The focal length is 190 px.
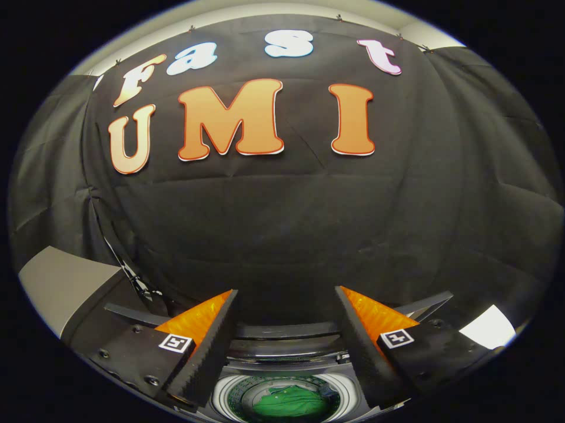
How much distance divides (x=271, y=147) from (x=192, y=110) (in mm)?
351

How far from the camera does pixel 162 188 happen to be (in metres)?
0.672

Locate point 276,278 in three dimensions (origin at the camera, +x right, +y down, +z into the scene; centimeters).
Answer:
(-2.5, 32.4, 77.3)

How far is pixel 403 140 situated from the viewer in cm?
57.2

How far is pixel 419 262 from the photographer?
27.47 inches

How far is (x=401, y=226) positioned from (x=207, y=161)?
0.802 meters

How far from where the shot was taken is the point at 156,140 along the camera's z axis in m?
0.604

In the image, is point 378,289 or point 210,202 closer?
point 210,202

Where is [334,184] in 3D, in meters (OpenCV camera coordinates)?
(0.179, -0.107, 0.645)

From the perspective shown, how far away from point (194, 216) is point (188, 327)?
687 mm

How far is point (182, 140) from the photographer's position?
605mm

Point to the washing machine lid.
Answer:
[281, 330]

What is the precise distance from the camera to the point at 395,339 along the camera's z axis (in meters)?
0.060

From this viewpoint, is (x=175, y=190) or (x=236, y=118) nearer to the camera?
(x=236, y=118)

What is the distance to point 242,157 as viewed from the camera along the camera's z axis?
2.049ft

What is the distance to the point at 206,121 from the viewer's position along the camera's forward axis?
581mm

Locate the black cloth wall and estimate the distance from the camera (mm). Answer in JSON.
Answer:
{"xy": [281, 235], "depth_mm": 712}

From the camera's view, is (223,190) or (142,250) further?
(142,250)

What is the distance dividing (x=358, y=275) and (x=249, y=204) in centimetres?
58.0
